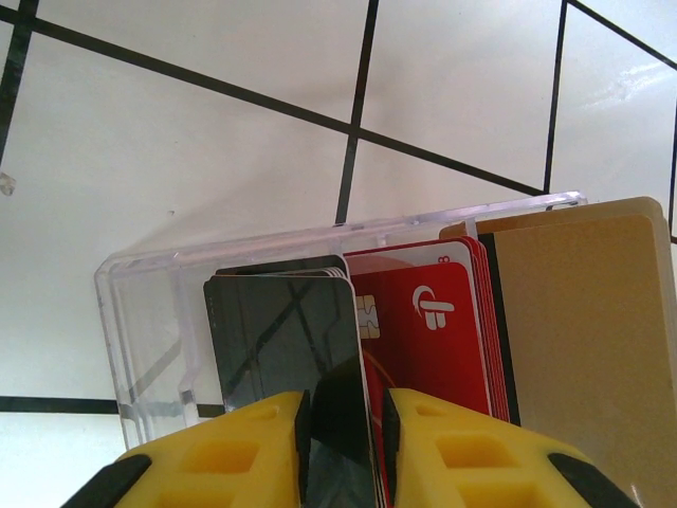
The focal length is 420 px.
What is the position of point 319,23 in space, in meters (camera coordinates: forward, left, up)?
(0.147, 0.006, 0.083)

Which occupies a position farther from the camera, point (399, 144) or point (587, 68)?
point (587, 68)

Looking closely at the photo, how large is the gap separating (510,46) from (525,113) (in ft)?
0.100

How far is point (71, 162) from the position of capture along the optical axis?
0.114m

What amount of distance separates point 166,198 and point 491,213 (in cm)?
12.8

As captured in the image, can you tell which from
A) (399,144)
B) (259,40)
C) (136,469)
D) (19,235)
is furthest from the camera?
(399,144)

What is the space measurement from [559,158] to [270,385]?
0.570 ft

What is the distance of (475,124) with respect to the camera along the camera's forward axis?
0.574 feet

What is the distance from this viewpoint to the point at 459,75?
0.566 feet

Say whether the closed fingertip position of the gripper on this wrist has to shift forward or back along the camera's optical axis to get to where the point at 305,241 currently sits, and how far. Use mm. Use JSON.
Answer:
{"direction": "forward", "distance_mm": 49}

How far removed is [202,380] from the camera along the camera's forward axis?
127mm

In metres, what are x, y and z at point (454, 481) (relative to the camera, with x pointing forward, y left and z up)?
(0.057, -0.016, -0.031)

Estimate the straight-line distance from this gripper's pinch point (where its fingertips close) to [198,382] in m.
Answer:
0.056

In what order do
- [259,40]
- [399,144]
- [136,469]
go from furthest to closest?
[399,144]
[259,40]
[136,469]

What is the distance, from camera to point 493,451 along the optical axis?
0.069 meters

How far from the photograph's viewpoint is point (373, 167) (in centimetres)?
15.4

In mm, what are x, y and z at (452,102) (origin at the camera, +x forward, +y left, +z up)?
(170, -47, 64)

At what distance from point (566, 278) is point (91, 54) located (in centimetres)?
13.9

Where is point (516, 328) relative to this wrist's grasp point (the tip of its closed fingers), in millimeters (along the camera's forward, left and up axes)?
(8, -41, 17)

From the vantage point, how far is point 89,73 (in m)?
0.117

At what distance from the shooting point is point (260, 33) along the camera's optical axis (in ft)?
0.451

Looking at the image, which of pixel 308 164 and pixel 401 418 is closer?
pixel 401 418

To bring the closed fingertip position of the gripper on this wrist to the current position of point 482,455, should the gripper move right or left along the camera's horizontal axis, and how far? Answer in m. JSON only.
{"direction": "right", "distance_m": 0.023}

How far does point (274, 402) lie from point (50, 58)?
4.34 inches

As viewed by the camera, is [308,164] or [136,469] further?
[308,164]

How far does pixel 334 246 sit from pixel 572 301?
7.7cm

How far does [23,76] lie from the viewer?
11.0 cm
